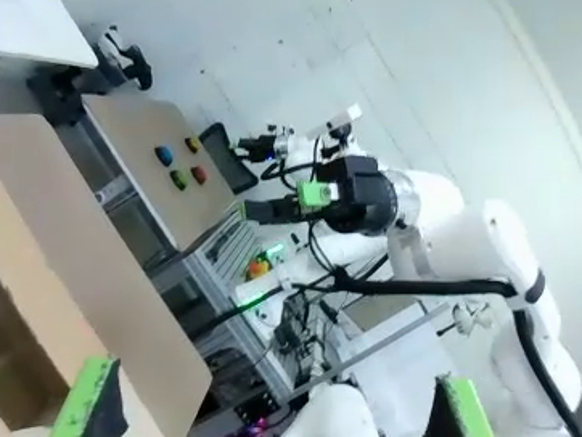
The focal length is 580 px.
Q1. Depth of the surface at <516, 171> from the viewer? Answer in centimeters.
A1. 318.1cm

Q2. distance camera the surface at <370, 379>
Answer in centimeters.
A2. 207.4cm

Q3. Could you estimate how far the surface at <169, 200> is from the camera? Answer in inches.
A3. 73.7in

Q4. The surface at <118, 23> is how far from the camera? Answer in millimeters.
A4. 3081mm

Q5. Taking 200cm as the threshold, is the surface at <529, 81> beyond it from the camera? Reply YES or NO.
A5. YES

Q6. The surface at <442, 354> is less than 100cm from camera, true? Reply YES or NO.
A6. NO

